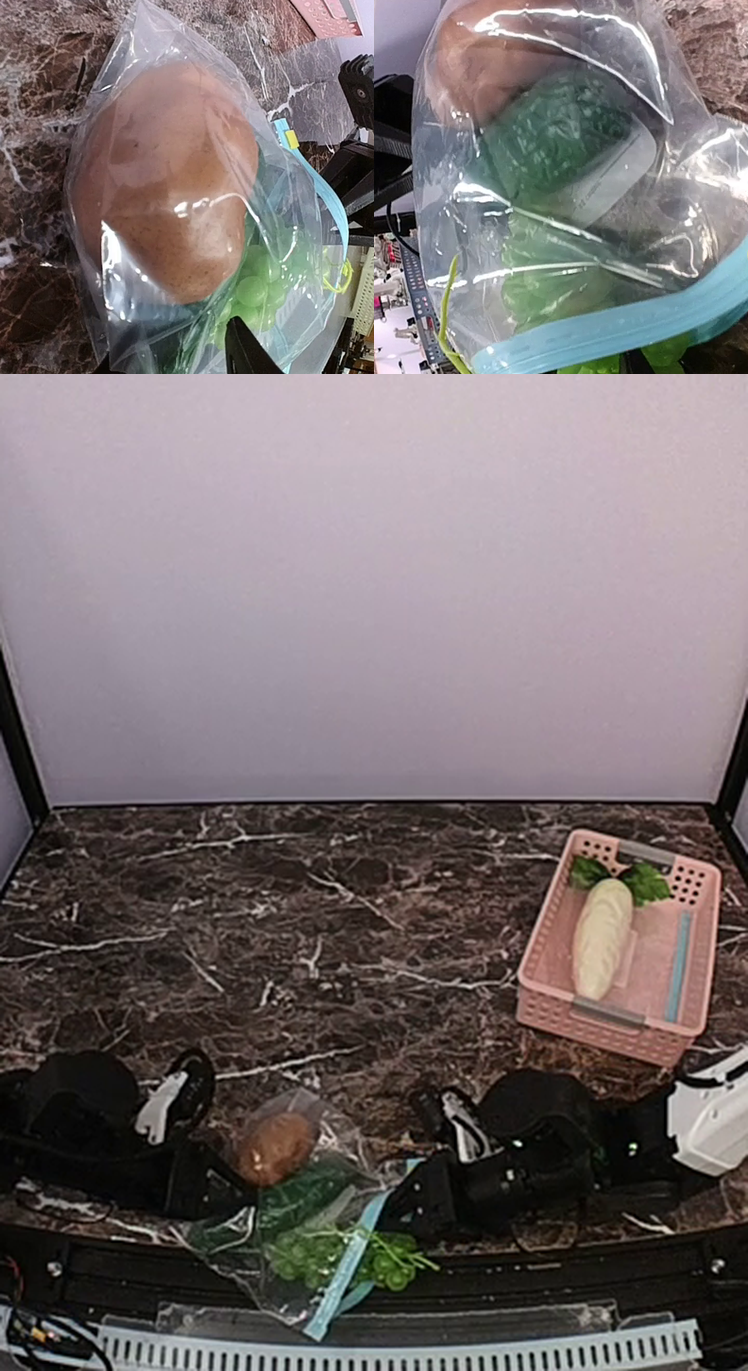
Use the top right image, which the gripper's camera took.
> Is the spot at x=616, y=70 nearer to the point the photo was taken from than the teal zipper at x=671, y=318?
Nope
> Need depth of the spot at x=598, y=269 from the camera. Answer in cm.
Approximately 10.2 cm
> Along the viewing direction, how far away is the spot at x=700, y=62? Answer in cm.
Approximately 8.9 cm
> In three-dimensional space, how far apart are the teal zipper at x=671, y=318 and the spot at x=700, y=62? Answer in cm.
Approximately 7.6 cm
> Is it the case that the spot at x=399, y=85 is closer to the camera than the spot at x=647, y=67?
Nope
